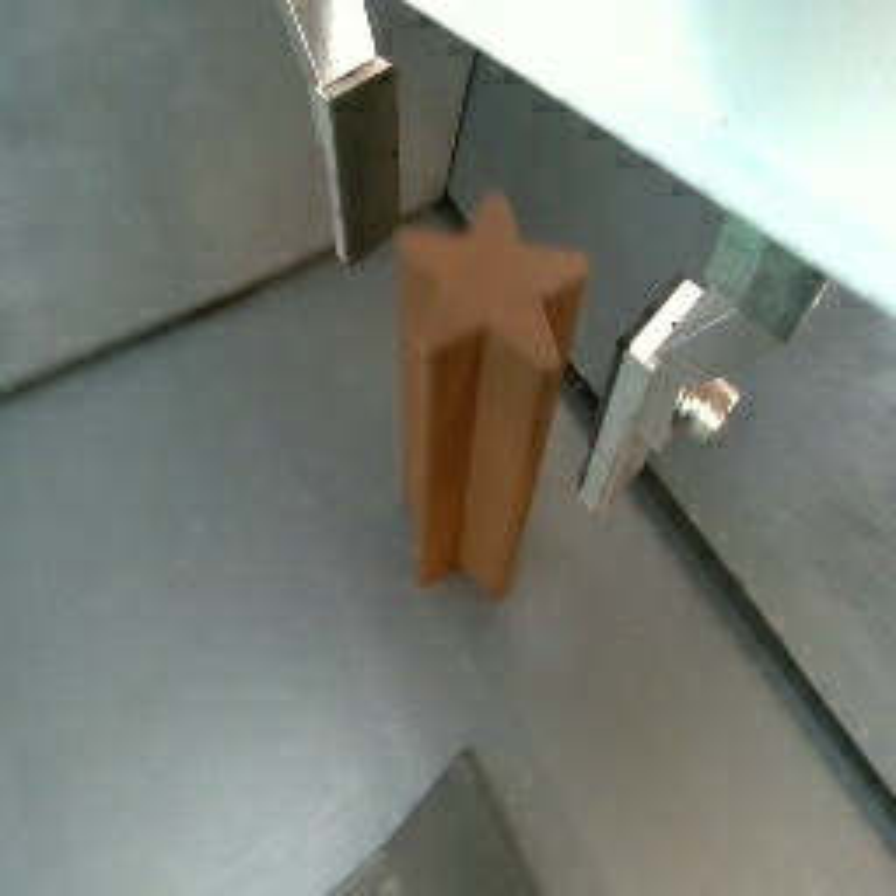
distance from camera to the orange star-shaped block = 14.0 centimetres.
